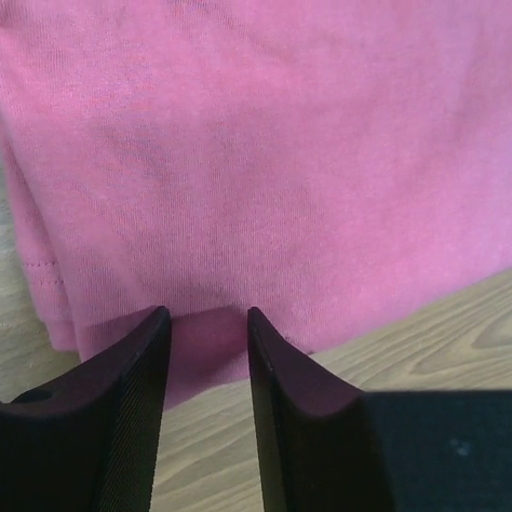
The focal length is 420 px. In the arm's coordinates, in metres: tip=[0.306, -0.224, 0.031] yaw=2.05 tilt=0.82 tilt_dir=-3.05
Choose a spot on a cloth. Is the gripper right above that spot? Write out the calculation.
Cloth: at (327, 164)
Spot straight below the gripper: (201, 307)
Offset right in the image ≈ 0.054 m
Offset up in the image ≈ 0.053 m
Image right, in the arm's axes = (cos(yaw), sin(yaw)) = (cos(2.05), sin(2.05)) = (-0.461, 0.887)
Image up, in the arm's axes = (-sin(yaw), cos(yaw)) = (-0.887, -0.461)
Move = offset right × image right + offset up × image up = 0.054 × (-0.461, 0.887) + 0.053 × (-0.887, -0.461) = (-0.072, 0.023) m
Goal = tip + move = (0.306, -0.224) + (-0.072, 0.023) = (0.234, -0.201) m
Distance to move = √((-0.072)² + 0.023²) = 0.076 m
Lined up (within 0.02 m)? 0.076 ≥ 0.02, so no
